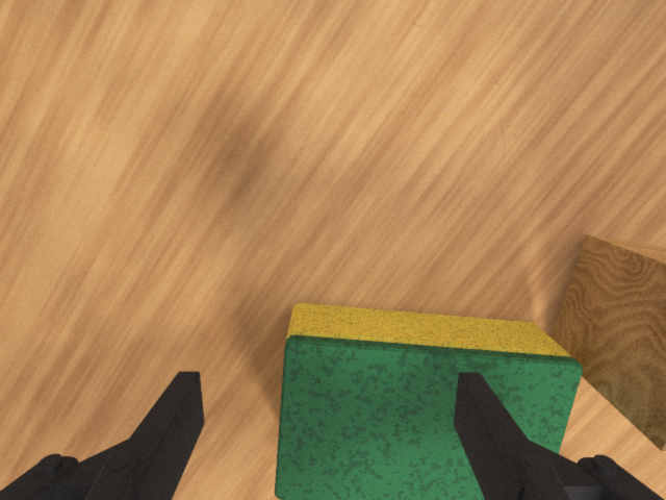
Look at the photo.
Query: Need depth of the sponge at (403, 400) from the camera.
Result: ~15.2 centimeters
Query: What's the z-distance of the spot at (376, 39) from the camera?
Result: ~15.3 centimeters
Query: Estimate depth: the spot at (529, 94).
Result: ~15.9 centimeters
